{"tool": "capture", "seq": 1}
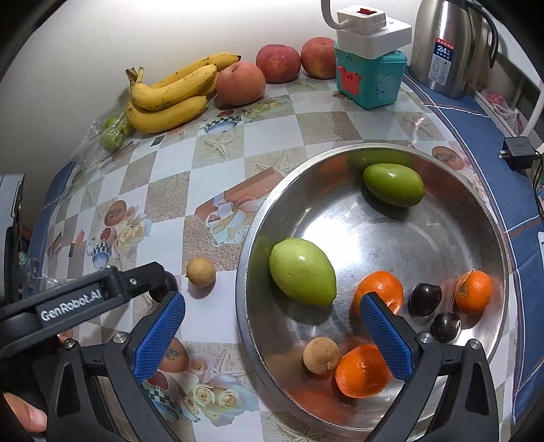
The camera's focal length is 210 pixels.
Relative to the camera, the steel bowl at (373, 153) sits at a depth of 16 centimeters.
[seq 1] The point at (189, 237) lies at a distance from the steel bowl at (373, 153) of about 19 centimeters.
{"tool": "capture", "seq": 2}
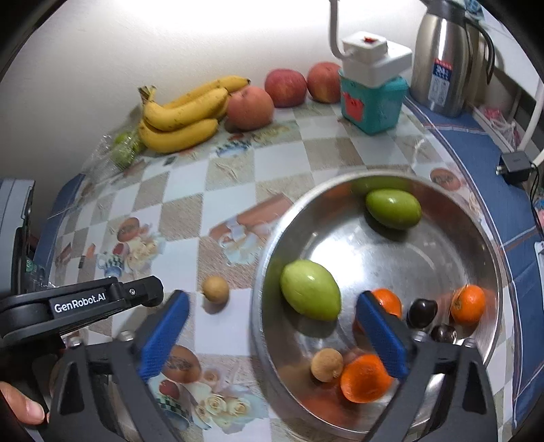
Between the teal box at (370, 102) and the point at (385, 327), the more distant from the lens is the teal box at (370, 102).
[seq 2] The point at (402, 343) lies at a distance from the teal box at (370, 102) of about 26 centimeters.
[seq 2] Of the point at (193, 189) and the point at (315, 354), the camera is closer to the point at (315, 354).
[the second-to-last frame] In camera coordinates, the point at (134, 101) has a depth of 24 centimeters.
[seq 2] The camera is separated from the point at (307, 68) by 30 centimeters.
